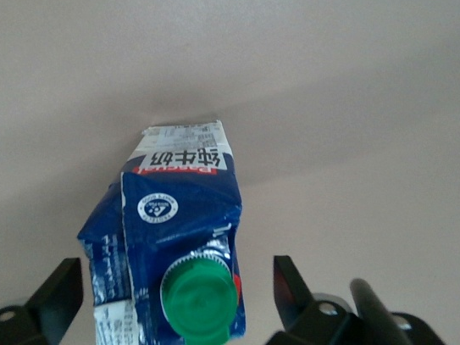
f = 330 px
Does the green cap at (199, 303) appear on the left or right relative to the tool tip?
Right.
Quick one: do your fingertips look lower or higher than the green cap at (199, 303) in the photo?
Higher.
